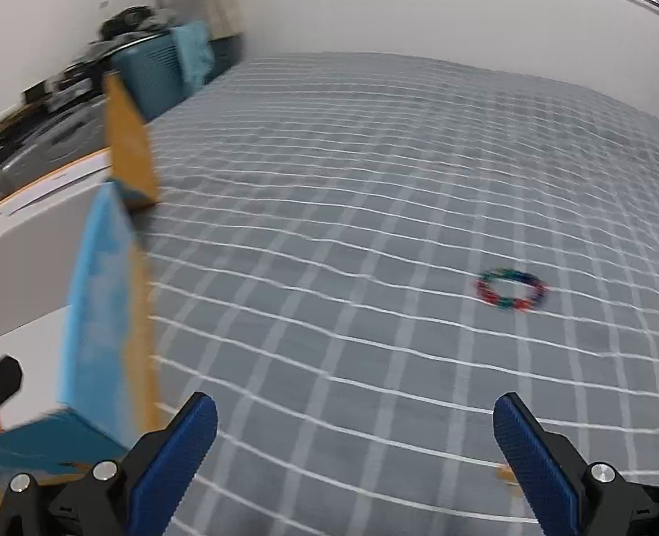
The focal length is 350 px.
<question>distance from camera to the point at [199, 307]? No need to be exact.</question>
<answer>307 mm</answer>
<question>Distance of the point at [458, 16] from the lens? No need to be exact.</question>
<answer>803 mm</answer>
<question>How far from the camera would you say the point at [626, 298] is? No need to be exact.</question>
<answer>273 mm</answer>
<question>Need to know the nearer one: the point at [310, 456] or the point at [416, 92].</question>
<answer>the point at [310, 456]</answer>
